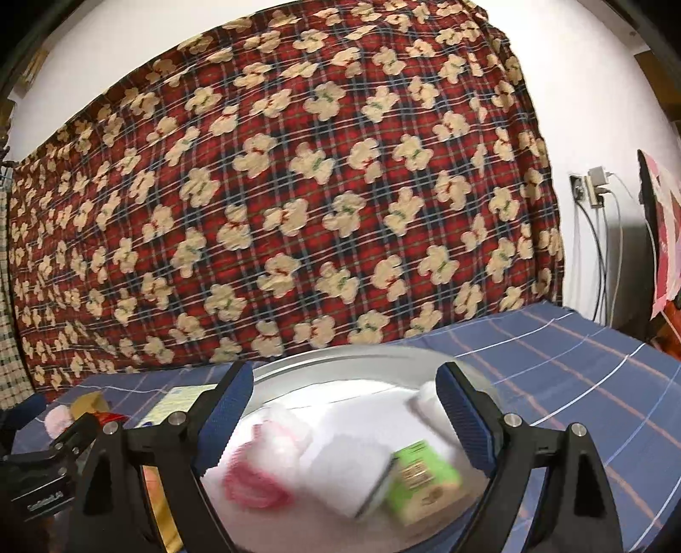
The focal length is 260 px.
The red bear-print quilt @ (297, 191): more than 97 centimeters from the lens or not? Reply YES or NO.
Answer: NO
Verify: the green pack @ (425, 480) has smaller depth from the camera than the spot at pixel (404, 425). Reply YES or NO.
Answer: YES
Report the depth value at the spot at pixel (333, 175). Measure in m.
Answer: 0.403
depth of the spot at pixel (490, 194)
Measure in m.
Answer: 0.438
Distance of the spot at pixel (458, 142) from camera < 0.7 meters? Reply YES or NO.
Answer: YES
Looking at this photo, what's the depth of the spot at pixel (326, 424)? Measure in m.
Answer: 0.260
